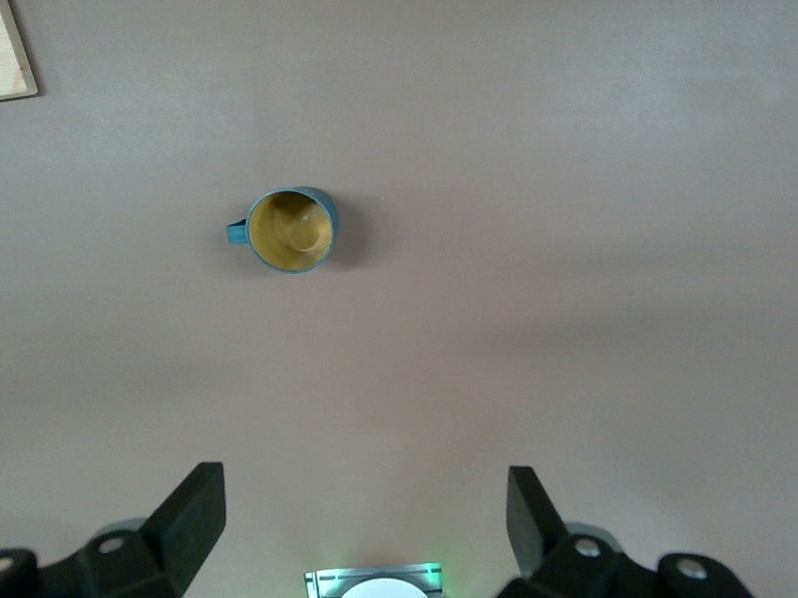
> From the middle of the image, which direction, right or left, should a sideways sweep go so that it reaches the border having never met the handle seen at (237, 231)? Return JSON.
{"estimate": "right"}
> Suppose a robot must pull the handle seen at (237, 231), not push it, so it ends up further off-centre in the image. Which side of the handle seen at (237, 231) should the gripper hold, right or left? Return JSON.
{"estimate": "left"}
